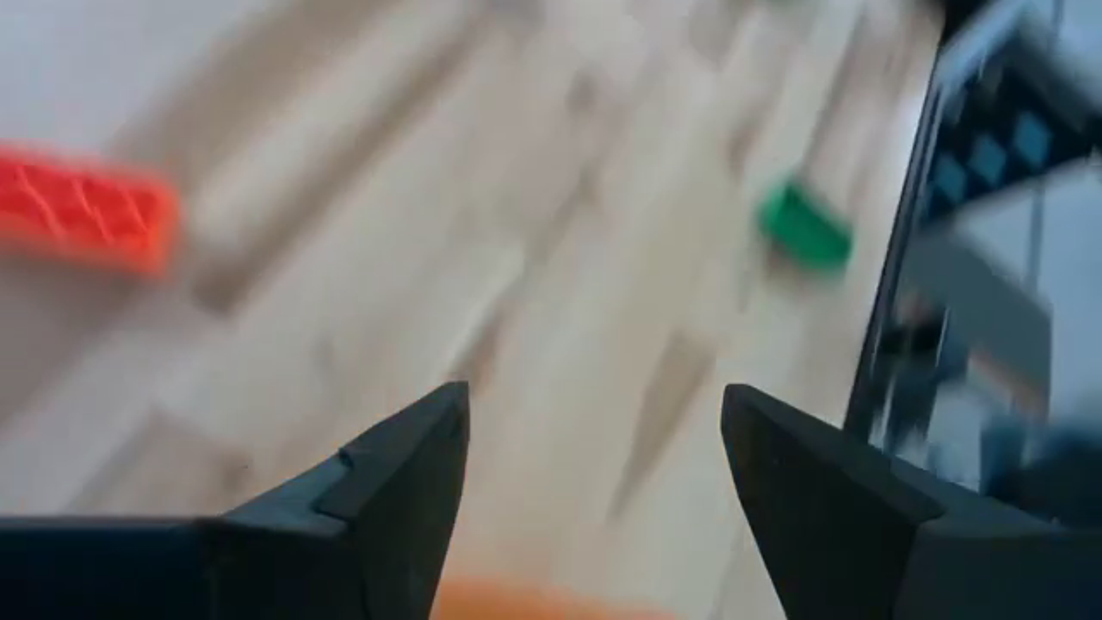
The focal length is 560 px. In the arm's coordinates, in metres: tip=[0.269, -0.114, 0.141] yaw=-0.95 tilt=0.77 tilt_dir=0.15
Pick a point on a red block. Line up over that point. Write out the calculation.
Red block: at (86, 207)
Spot straight below the gripper: (436, 461)
Error right in the image ≈ -0.138 m
Error up in the image ≈ 0.084 m
Image right, in the arm's axes = (cos(yaw), sin(yaw)) = (cos(-0.95), sin(-0.95)) = (0.582, -0.813)
Image up, in the arm's axes = (-sin(yaw), cos(yaw)) = (0.813, 0.582)
Move = error right × image right + error up × image up = -0.138 × (0.582, -0.813) + 0.084 × (0.813, 0.582) = (-0.012, 0.161) m
New position = tip + move = (0.269, -0.114) + (-0.012, 0.161) = (0.257, 0.047) m
Distance to move = √((-0.012)² + 0.161²) = 0.161 m
Lined up before moving (within 0.02 m)? 0.161 ≥ 0.02, so no
